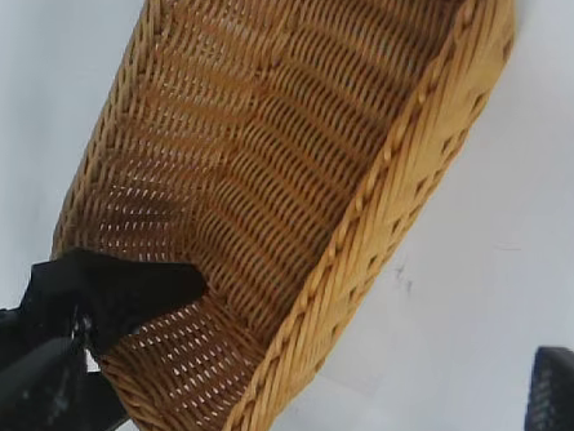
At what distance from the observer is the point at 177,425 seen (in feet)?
1.057

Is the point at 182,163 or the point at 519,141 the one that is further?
the point at 182,163

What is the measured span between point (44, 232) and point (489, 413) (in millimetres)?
415

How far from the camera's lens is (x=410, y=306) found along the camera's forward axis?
32.8cm

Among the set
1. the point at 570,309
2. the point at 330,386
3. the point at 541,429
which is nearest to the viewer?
the point at 541,429

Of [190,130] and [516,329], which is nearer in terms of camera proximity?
[516,329]

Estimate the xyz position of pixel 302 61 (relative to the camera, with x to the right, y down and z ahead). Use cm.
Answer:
(0.8, -8.9, 37.4)

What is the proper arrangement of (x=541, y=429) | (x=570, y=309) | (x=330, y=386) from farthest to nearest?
1. (x=330, y=386)
2. (x=570, y=309)
3. (x=541, y=429)

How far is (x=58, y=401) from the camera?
10.6 cm

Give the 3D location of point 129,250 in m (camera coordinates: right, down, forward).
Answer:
(-0.100, 0.023, 0.411)

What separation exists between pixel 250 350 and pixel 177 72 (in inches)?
6.44

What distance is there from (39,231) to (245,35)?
30.2 centimetres

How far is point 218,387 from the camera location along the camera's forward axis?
0.350 meters

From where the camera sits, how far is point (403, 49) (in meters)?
0.329

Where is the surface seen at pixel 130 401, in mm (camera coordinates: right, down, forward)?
(-80, 96, 335)

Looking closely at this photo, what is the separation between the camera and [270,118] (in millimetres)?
389

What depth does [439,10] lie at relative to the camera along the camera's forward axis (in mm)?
317

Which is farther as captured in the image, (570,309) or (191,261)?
(191,261)

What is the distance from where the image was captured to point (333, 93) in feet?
1.176

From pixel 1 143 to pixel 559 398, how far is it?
0.609 metres

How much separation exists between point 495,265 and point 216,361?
165 mm

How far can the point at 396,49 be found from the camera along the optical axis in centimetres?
33.2

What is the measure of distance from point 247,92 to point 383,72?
0.092m
